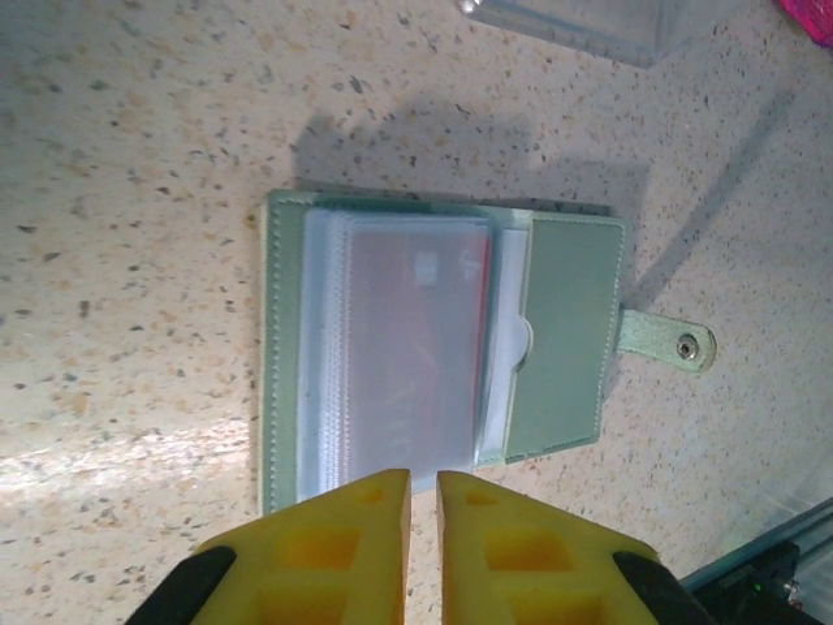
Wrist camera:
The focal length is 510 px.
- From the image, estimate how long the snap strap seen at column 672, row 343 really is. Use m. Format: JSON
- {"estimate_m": 0.045}
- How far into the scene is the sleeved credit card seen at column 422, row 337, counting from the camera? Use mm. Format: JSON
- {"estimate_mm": 167}
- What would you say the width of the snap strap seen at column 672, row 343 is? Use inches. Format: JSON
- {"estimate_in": 0.8}
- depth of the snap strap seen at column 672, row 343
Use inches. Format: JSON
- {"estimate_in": 8.6}
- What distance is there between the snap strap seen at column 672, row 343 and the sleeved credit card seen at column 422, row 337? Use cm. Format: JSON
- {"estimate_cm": 12.1}
